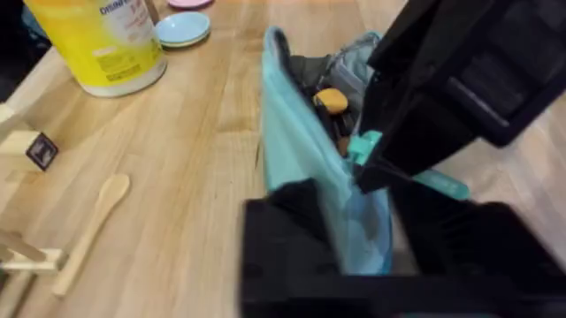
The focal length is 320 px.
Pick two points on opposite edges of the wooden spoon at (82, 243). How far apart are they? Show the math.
Actual size ≈ 11.0 cm
Opposite edges: (53, 293), (122, 175)
Size in pixels = sqrt((122 - 53)^2 + (293 - 175)^2) = 137 px
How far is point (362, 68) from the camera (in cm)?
29.8
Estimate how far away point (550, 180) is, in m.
0.280
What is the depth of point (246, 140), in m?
0.331
